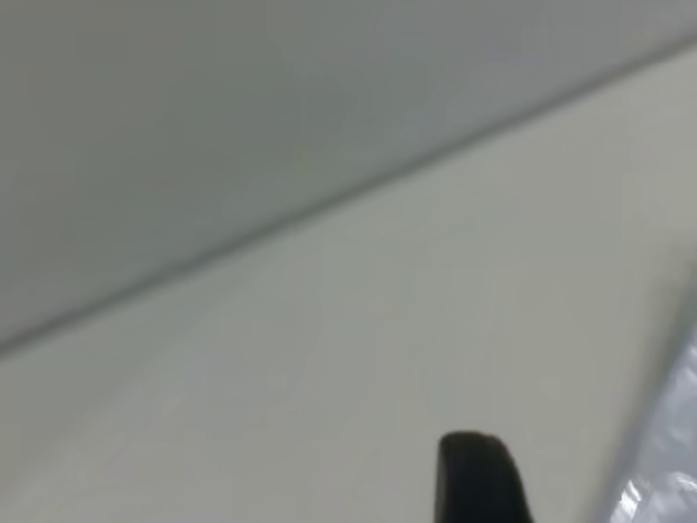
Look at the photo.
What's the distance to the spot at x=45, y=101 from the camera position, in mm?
510 millimetres.
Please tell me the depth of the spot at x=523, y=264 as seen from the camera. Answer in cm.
71.5 centimetres.
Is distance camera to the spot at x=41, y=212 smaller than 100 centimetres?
Yes.
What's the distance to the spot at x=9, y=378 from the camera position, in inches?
28.9 inches.
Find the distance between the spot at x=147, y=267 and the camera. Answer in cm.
72.7 centimetres.
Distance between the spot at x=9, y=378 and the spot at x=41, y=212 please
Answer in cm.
18.2 centimetres.
